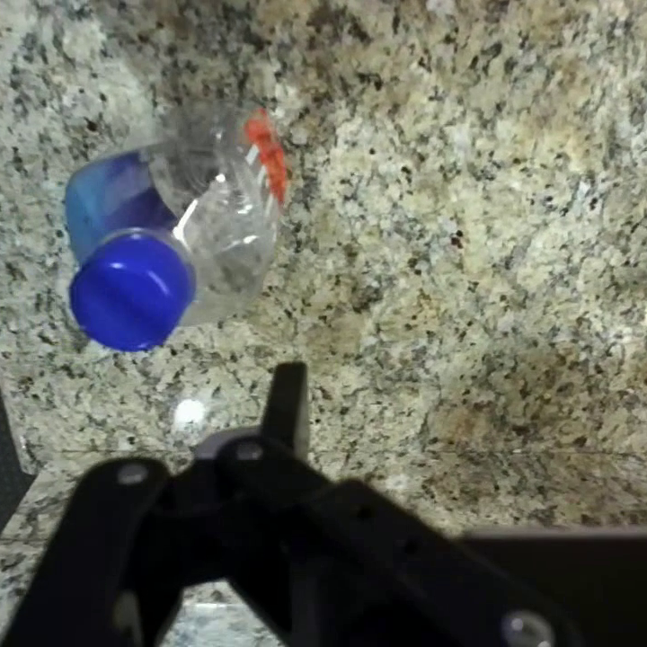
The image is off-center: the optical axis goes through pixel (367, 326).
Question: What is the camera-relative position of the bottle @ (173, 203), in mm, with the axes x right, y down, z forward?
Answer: (-61, -38, 208)

